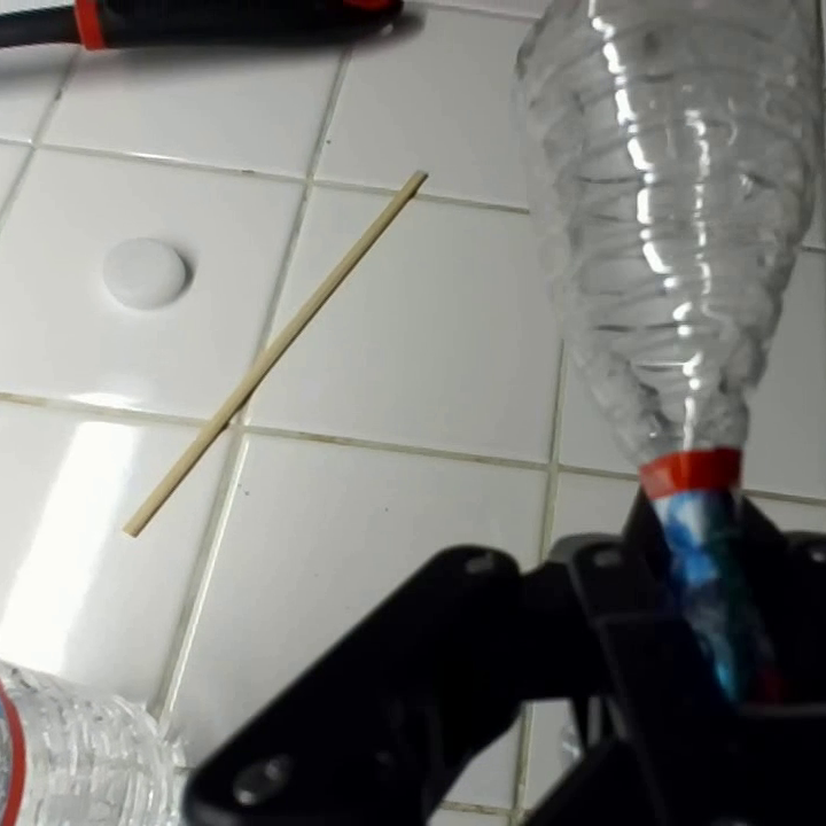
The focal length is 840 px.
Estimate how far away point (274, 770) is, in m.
0.083
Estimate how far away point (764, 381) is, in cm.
32.5
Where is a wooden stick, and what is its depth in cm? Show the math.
Location: (277, 349)
Edge pixels: (127, 534), (421, 171)
Span in pixels = sqrt((421 - 127)**2 + (534 - 171)**2) = 467 px
Physical span ~ 18.5 cm
Depth = focal length * physical span / span in pixels = 840 * 18.5 / 467 = 33.3 cm
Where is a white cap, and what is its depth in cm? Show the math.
Location: (145, 273)
Edge pixels: (102, 274), (192, 274)
Span in pixels = 192 - 102 = 90 px
Physical span ~ 3.4 cm
Depth = focal length * physical span / span in pixels = 840 * 3.4 / 90 = 31.7 cm
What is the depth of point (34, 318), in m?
0.321
